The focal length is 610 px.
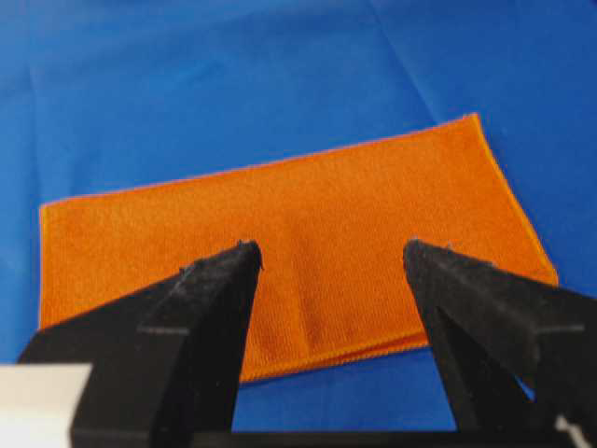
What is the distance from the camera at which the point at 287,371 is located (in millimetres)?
319

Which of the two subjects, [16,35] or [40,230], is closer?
[40,230]

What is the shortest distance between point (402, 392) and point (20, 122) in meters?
0.36

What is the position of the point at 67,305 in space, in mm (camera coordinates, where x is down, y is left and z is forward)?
(42, 132, 351)

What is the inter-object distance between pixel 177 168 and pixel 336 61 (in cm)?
15.7

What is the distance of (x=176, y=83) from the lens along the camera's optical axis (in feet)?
1.58

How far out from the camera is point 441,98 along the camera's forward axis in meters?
0.45

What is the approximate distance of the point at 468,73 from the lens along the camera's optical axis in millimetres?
460

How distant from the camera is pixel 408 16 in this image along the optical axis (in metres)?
0.50

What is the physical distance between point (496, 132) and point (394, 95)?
8.0cm

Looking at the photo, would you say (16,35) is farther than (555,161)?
Yes

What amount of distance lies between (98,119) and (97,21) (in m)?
0.13

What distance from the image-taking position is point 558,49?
468mm

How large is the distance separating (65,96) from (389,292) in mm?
312

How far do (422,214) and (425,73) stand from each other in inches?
5.72

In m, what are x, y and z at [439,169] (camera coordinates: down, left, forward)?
(-0.041, -0.094, 0.392)

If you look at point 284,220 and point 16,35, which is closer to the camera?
point 284,220

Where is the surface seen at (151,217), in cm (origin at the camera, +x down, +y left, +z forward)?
(-0.9, 9.1, 38.5)

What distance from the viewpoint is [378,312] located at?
0.33 meters

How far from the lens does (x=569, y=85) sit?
1.451 feet

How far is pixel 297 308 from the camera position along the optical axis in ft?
1.11
